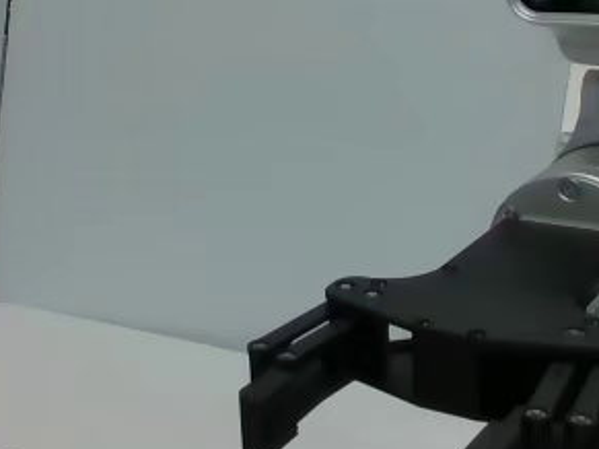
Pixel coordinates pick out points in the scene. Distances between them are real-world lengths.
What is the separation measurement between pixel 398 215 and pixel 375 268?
0.041m

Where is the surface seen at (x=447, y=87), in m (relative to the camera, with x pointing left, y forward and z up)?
(-0.097, 0.833, 0.090)

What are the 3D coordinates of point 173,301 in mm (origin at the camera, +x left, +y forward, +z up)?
(90, 906, -56)

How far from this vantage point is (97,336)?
0.885 m

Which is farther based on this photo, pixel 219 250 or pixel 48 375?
pixel 219 250

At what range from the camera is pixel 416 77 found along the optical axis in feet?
2.741

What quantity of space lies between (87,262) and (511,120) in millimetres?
319

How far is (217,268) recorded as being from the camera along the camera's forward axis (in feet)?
2.930

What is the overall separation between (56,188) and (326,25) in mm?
232

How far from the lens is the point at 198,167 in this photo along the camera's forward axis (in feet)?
2.883

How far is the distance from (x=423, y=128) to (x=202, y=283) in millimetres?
193

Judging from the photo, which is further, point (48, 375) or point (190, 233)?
point (190, 233)

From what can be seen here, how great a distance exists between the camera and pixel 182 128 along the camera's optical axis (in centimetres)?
87.5

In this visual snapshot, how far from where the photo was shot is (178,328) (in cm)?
91.0

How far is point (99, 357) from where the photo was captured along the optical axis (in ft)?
2.776

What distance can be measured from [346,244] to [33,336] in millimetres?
226

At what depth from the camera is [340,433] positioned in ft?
2.538

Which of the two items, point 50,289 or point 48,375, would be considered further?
point 50,289

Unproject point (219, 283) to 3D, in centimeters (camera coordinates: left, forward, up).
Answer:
(5.7, 89.5, -4.2)

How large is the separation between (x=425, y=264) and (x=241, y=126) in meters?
0.156

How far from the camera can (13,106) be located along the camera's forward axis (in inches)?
35.24
